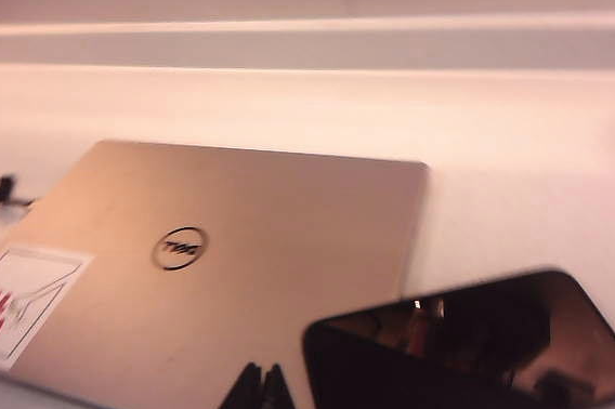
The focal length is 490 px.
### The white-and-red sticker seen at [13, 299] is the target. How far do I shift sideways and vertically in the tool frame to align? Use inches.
left: 8.2 in, down: 6.6 in

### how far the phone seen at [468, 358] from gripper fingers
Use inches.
approx. 8.0 in

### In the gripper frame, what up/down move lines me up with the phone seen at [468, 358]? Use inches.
down: 5.3 in

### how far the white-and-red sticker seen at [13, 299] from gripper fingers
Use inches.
approx. 13.0 in

